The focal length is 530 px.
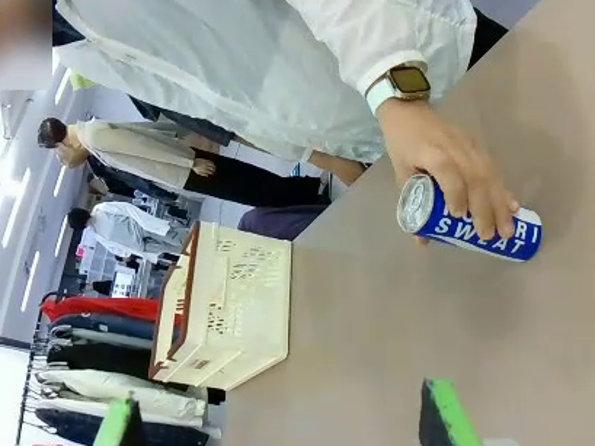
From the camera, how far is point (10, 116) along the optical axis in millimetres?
3794

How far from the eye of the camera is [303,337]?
0.92m

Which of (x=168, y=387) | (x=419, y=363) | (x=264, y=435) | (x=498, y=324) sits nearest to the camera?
(x=498, y=324)

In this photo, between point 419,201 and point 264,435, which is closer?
point 419,201

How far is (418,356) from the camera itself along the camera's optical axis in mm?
593

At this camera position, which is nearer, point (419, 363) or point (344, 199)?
point (419, 363)

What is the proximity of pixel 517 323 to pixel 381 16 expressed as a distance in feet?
1.07

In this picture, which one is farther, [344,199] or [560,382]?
[344,199]

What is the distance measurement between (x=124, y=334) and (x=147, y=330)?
0.11m

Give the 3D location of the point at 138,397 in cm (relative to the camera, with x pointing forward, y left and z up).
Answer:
(197.9, 64.5, -70.7)

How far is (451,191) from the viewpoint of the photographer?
15.85 inches

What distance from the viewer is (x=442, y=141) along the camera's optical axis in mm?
428

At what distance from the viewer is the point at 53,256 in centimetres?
490.6

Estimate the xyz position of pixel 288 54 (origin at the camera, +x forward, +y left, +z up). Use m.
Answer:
(0.731, 0.012, 0.244)

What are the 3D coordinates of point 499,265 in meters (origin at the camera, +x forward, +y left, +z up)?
(0.501, -0.204, -0.042)

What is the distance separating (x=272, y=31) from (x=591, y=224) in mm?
503

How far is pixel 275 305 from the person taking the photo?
1.00 meters

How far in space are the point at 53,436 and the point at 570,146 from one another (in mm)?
2364

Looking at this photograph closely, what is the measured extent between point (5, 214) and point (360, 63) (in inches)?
195.27

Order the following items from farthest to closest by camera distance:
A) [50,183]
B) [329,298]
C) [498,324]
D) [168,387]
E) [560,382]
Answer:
[50,183], [168,387], [329,298], [498,324], [560,382]

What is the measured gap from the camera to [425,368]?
1.876 ft

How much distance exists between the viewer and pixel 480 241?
430mm

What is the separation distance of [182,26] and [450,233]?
0.48 m
